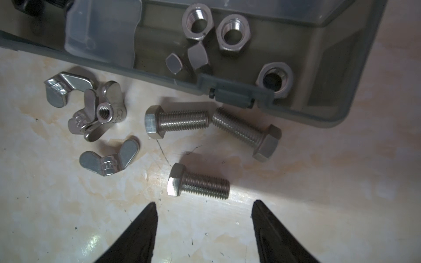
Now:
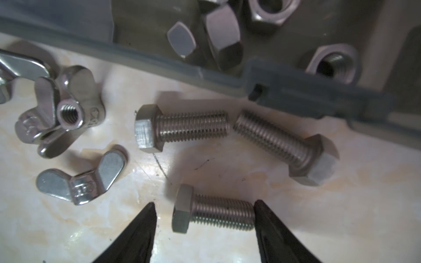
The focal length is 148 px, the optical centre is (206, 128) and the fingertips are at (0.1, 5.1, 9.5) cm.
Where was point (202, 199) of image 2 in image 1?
[190, 175]
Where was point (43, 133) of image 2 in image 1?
[86, 125]
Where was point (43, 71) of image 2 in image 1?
[89, 85]
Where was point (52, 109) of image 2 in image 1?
[94, 109]
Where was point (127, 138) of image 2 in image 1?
[140, 131]
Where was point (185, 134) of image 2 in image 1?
[178, 125]
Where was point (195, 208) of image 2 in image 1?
[184, 180]
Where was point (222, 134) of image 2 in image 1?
[203, 125]
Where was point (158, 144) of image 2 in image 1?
[160, 132]
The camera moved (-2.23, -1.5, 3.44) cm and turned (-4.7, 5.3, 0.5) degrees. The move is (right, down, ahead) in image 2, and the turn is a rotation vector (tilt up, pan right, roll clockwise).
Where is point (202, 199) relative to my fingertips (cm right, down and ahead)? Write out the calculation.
In image 1: (190, 175)
Lens distortion: small
Corrected for the turn = (190, 175) rotated by (4.7, -5.3, -0.5) degrees = (177, 163)
Parallax in y = 163 - 199 = -36 px
Pixels from centre = 163 - 128 = 35 px
Depth = (focal length * move down - pixels from centre * move ahead) / parallax = (148 * (-1.5) - 35 * 3.44) / (-36) = (-222 - 120.4) / (-36) = -342.4 / (-36) = 9.5 cm
Right of the camera ~ -0.2 cm
Down from the camera ~ 4.3 cm
Offset = (right, down, depth) - fingertips = (-0.2, 4.3, 9.5) - (0.1, 5.1, 9.5) = (-0.3, -0.8, 0.0) cm
Between the fingers? yes
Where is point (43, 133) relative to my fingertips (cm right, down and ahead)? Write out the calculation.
In image 1: (86, 125)
Lens distortion: small
Corrected for the turn = (86, 125) rotated by (4.7, -5.3, -0.5) degrees = (61, 113)
Parallax in y = 113 - 133 = -20 px
Pixels from centre = 113 - 128 = -15 px
Depth = (focal length * move down - pixels from centre * move ahead) / parallax = (148 * (-1.5) - (-15) * 3.44) / (-20) = (-222 - (-51.6)) / (-20) = -170.4 / (-20) = 8.5 cm
Right of the camera = (x - centre x) * depth / focal length = (43 - 206) * 8.5 / 148 = -9.4 cm
Down from the camera = (y - centre y) * depth / focal length = (133 - 128) * 8.5 / 148 = 0.3 cm
Offset = (right, down, depth) - fingertips = (-9.4, 0.3, 8.5) - (0.1, 5.1, 9.5) = (-9.5, -4.8, -1.0) cm
Between the fingers? no
